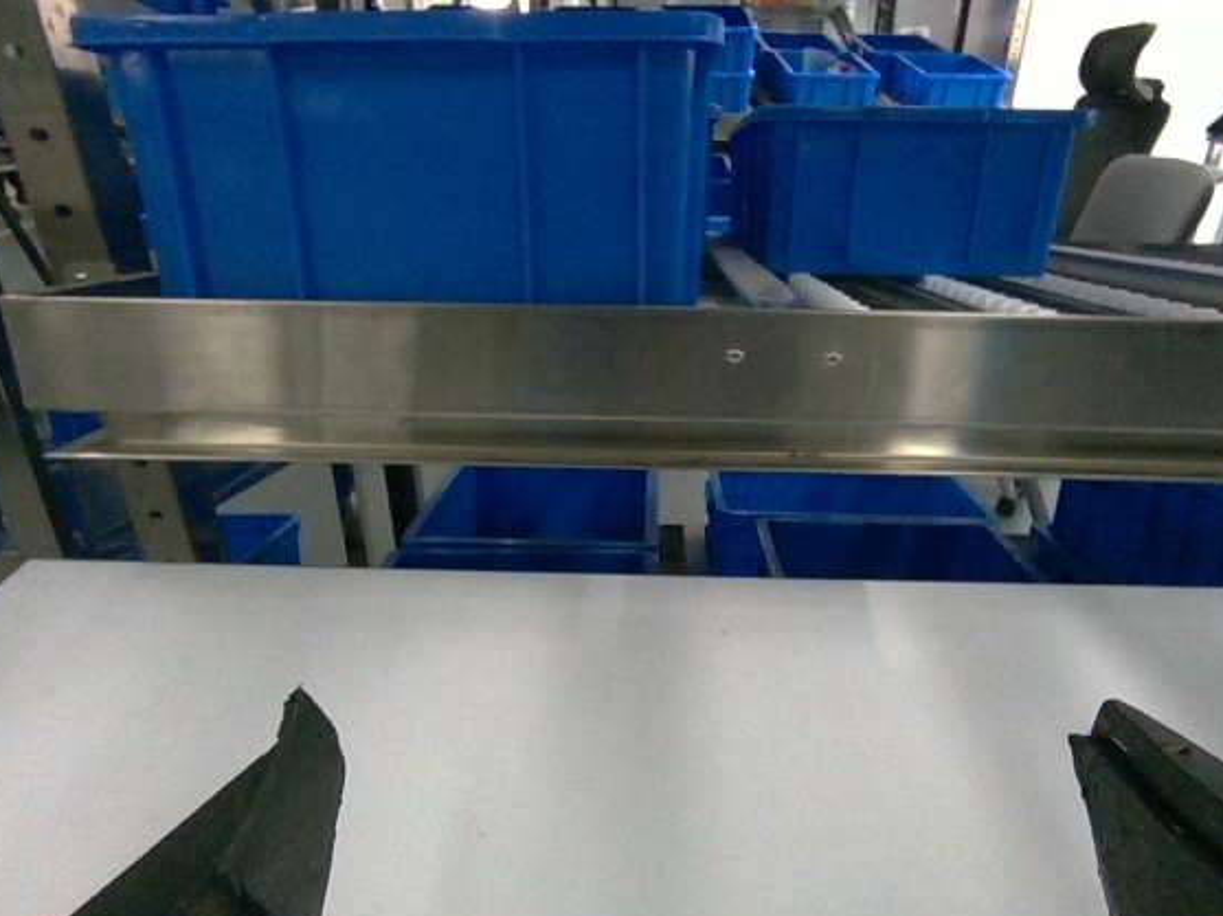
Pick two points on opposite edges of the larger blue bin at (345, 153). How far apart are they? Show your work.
Real size ≈ 32.7 cm
Opposite edges: (133, 151), (704, 158)
Apparent size = √((704 - 133)² + (158 - 151)²) = 571 px
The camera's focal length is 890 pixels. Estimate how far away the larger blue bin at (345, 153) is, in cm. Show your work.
Distance from the camera = focal length × real size / apparent size = 890 × 32.7 / 571 = 51.0 cm
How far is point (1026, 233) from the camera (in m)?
0.952
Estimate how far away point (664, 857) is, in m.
0.406
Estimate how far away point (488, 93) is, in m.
0.482
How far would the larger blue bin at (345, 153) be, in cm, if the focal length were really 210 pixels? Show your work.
Distance from the camera = focal length × real size / apparent size = 210 × 32.7 / 571 = 12.0 cm
